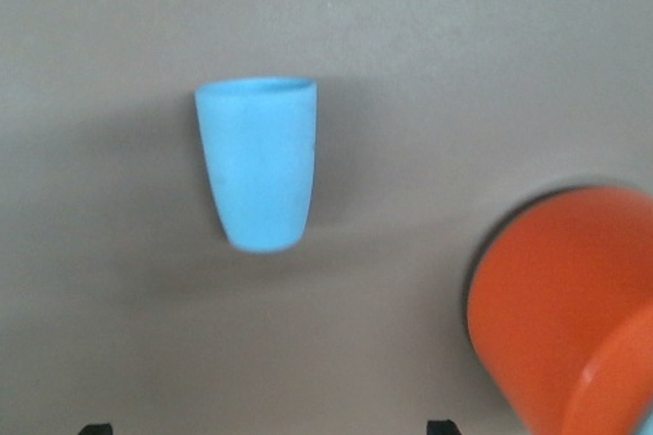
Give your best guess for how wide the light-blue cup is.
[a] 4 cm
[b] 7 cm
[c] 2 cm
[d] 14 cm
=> [b]
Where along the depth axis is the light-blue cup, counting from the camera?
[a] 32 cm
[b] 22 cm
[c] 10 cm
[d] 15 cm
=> [a]
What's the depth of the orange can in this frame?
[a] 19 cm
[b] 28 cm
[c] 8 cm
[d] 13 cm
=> [b]
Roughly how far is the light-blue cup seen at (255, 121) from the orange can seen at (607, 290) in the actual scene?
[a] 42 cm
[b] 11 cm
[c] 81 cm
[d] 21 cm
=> [d]
